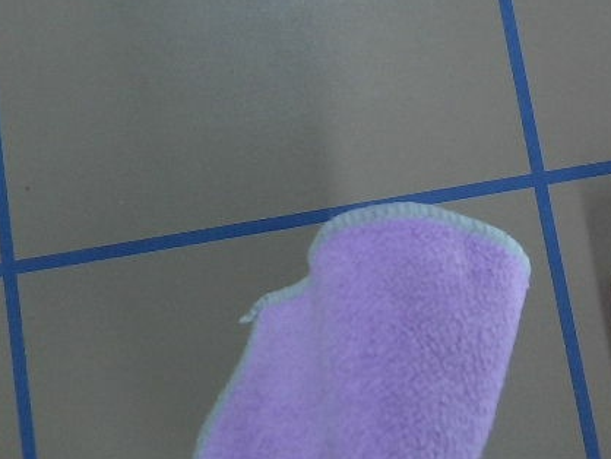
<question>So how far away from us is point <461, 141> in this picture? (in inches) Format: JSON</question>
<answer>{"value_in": 20.0}</answer>
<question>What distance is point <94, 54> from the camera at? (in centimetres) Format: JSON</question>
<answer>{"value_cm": 52.4}</answer>
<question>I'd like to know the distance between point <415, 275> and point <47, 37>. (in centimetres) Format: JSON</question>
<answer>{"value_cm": 43.7}</answer>
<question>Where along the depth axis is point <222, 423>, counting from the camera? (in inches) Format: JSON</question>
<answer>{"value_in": 8.0}</answer>
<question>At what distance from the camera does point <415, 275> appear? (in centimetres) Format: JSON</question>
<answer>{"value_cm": 19.2}</answer>
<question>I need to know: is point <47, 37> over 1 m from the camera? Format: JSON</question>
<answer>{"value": false}</answer>
